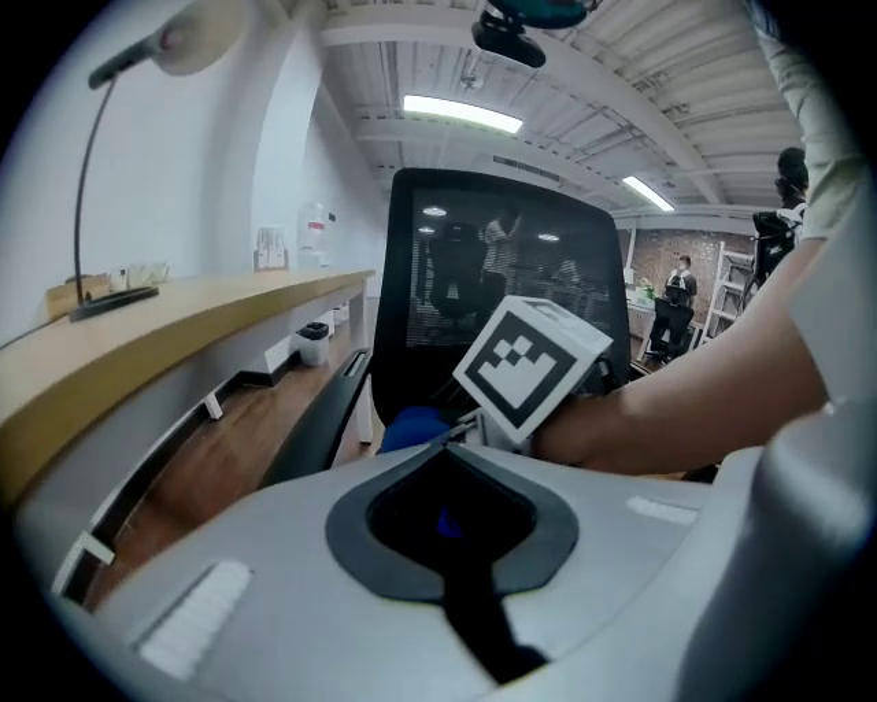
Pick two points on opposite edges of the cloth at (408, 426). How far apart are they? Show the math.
Actual size: about 7.3 cm
Edge pixels: (384, 432), (443, 419)
Size in pixels = sqrt((443 - 384)^2 + (432 - 419)^2) = 60 px
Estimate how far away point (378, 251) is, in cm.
447.3
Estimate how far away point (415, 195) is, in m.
0.31
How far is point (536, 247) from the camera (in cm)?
33.0
